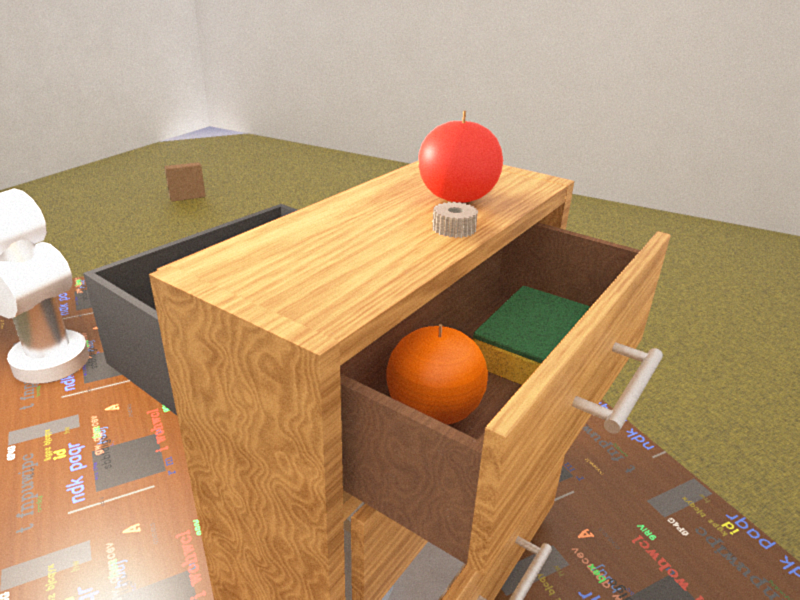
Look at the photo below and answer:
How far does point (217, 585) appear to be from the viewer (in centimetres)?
56.7

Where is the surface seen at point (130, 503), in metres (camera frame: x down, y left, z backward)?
(0.257, 0.340, -0.766)

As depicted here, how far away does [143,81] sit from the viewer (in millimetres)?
4768

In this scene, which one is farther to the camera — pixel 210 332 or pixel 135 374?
pixel 135 374

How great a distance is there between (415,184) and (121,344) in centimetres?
60.1

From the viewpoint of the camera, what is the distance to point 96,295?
0.93 meters

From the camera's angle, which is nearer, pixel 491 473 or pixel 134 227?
pixel 491 473

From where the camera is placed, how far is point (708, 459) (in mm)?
2050

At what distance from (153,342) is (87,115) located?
14.022ft

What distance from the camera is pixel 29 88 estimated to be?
13.095 ft

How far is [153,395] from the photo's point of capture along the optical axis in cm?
93.8

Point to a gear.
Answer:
(454, 219)

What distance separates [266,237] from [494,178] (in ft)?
0.65

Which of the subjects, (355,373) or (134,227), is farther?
(134,227)

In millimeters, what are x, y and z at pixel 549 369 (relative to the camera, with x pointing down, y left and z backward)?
(42, -89, -363)

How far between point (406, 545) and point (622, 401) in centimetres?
21.8

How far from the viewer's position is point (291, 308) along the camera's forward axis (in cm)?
37.8

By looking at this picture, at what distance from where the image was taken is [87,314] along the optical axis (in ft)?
3.75
